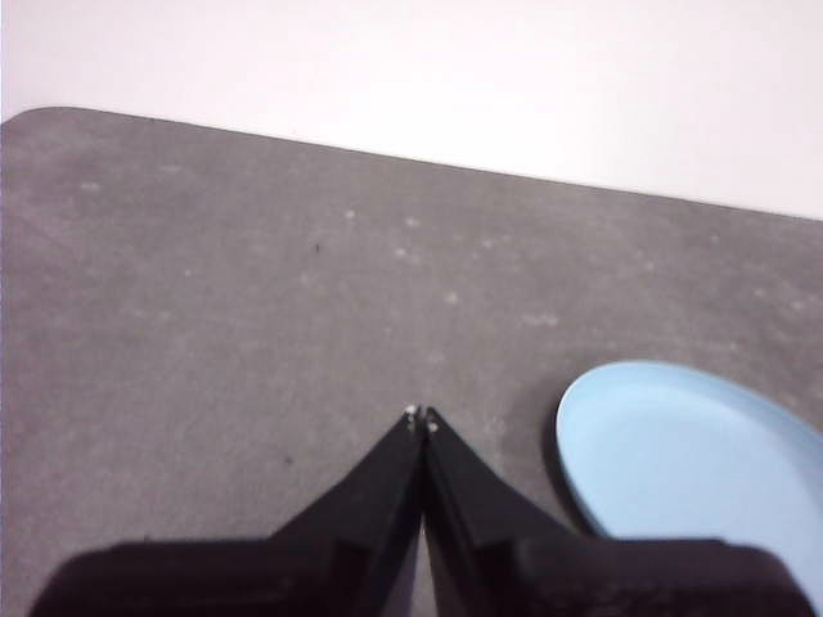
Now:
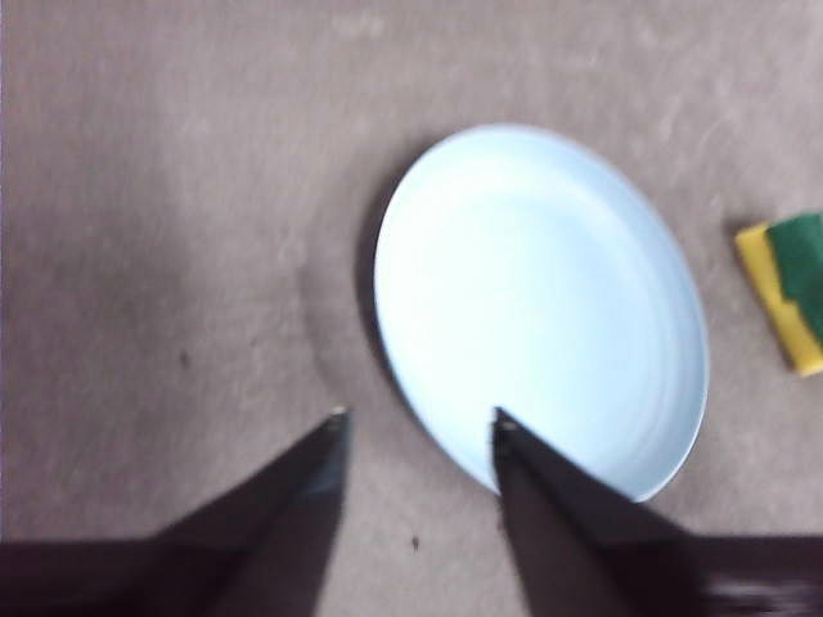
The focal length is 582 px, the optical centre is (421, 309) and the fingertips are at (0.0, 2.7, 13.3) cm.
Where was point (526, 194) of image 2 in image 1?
[687, 412]
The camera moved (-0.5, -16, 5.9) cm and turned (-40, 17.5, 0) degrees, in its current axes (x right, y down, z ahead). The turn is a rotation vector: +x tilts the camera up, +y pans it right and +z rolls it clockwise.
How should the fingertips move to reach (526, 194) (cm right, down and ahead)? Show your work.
In image 1: (687, 412)
Lens distortion: small
Without the rotation = (687, 412) rotated by (40, -17.5, 0) degrees = (507, -20)
Parallax in y = -20 - 194 = -214 px
Pixels from centre = -20 - 309 = -329 px
Depth = (focal length × move down - pixels from centre × move ahead) / parallax = (582 × (-16) - (-329) × 5.9) / (-214) = (-9312 - (-1941.1)) / (-214) = -7370.9 / (-214) = 34.4 cm
Right of the camera = (x - centre x) × depth / focal length = (526 - 421) × 34.4 / 582 = 6.2 cm
Down from the camera = (y - centre y) × depth / focal length = (194 - 309) × 34.4 / 582 = -6.8 cm
Offset = (right, down, depth) - fingertips = (6.2, -6.8, 34.4) - (0.0, 2.7, 13.3) = (6.2, -9.5, 21.1) cm
If I closed now, would that point be between the fingertips? no
